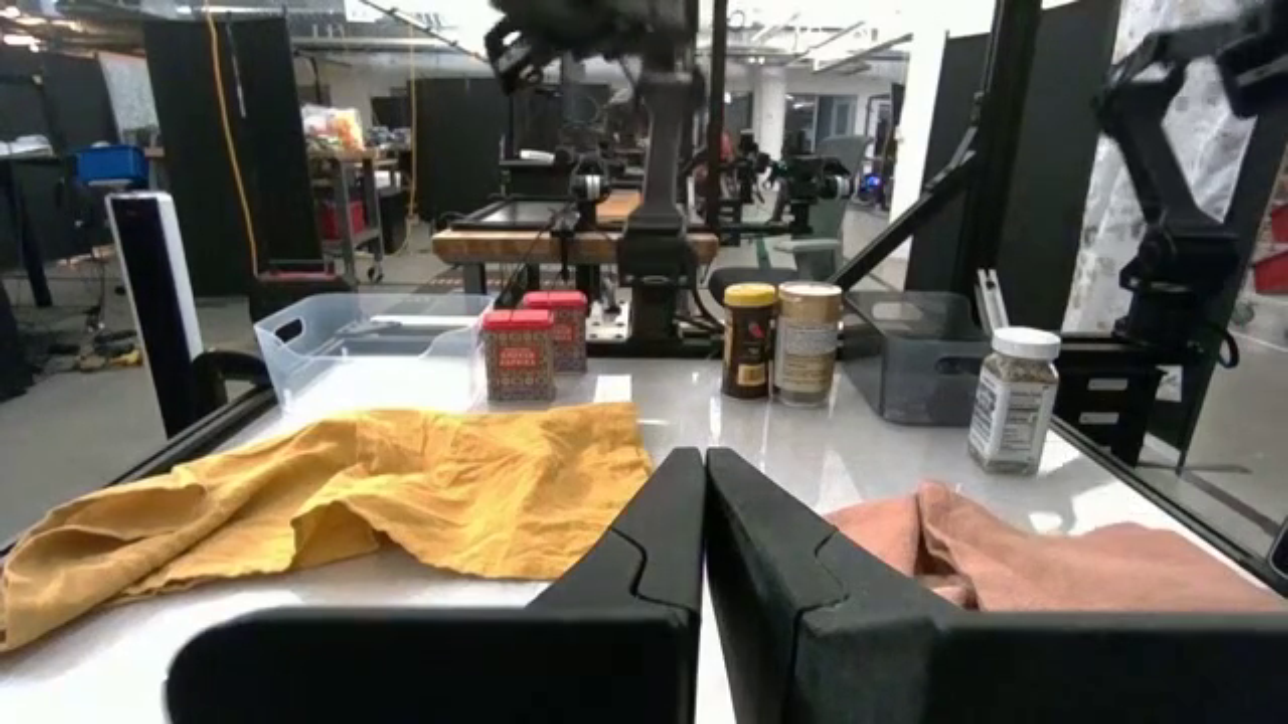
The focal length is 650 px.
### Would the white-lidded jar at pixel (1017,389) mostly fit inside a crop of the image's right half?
yes

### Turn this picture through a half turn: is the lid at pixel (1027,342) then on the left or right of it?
left

